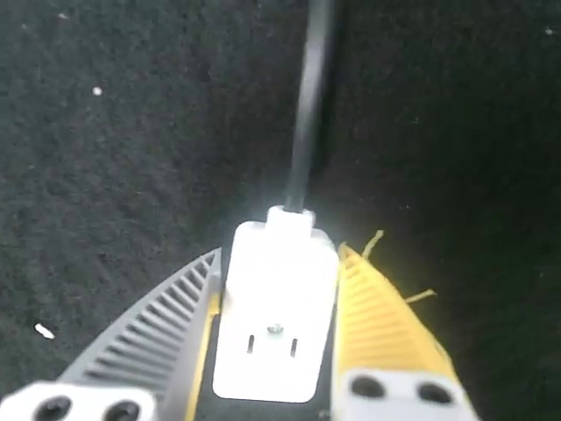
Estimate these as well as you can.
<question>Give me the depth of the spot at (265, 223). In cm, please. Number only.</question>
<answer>11.5</answer>
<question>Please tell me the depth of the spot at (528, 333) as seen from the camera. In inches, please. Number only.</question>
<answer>4.9</answer>
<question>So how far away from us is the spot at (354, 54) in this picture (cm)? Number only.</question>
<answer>9.8</answer>
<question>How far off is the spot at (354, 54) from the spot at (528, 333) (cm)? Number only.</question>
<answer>10.1</answer>
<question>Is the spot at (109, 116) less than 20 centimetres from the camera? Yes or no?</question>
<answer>Yes.</answer>
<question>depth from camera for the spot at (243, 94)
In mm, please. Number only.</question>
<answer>104</answer>
